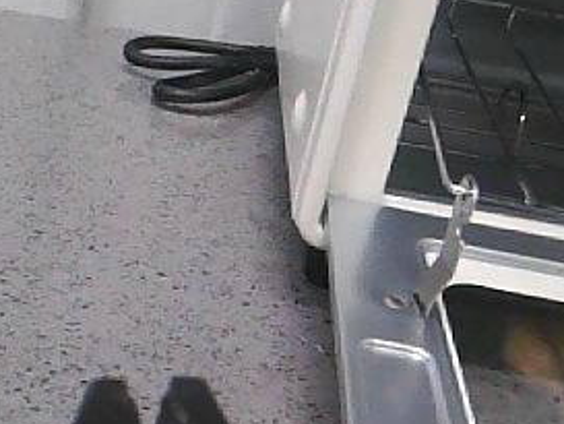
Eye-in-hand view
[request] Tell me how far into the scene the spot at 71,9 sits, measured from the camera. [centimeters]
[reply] 58.1 cm
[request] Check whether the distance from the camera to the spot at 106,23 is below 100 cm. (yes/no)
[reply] Yes
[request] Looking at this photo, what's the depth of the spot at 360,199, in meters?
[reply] 0.341 m
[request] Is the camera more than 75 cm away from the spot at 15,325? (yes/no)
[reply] No
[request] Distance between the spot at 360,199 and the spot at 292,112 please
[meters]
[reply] 0.056 m
